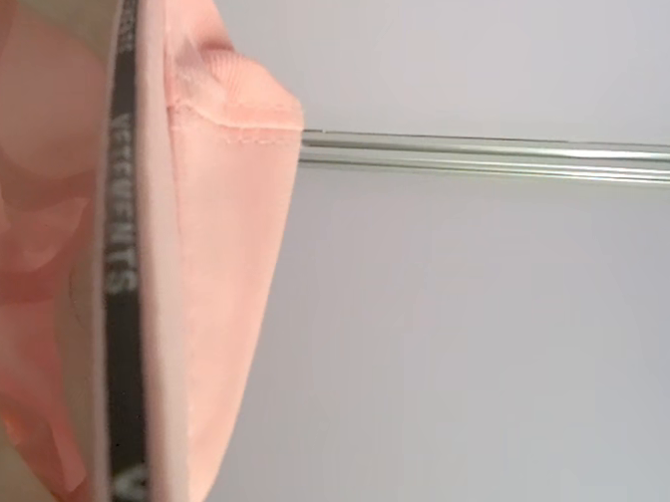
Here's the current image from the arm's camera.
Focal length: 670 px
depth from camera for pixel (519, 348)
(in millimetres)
approx. 719 millimetres
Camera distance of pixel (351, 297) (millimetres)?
approx. 735 millimetres
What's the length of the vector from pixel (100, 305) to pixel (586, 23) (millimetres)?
approx. 628 millimetres
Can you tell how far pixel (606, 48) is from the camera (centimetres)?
approx. 64.9 centimetres
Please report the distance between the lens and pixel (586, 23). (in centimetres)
approx. 62.3 centimetres
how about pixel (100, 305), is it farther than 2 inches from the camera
yep
